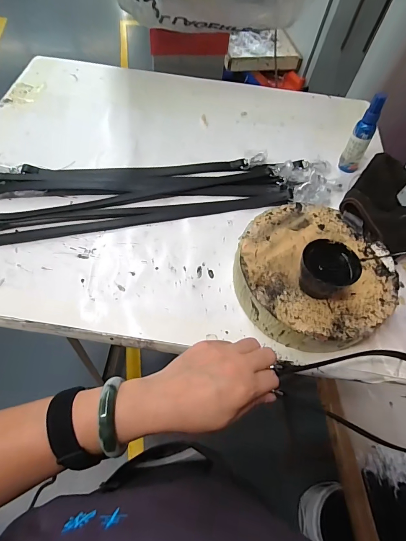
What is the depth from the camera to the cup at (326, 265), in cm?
38.3
